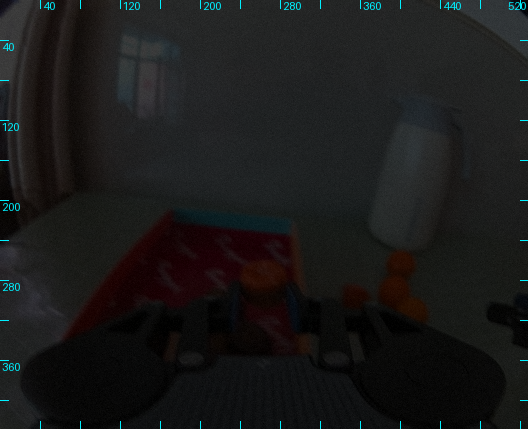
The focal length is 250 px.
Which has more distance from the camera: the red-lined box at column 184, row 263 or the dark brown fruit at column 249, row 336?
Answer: the red-lined box
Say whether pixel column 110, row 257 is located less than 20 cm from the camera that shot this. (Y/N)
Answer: N
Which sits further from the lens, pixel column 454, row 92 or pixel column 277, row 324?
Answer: pixel column 454, row 92
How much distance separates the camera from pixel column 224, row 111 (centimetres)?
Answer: 44.4 cm
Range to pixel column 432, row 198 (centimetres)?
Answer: 32.7 cm
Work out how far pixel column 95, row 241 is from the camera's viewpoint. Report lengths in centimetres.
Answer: 32.2 cm
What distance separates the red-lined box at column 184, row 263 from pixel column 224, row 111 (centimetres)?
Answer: 31.0 cm
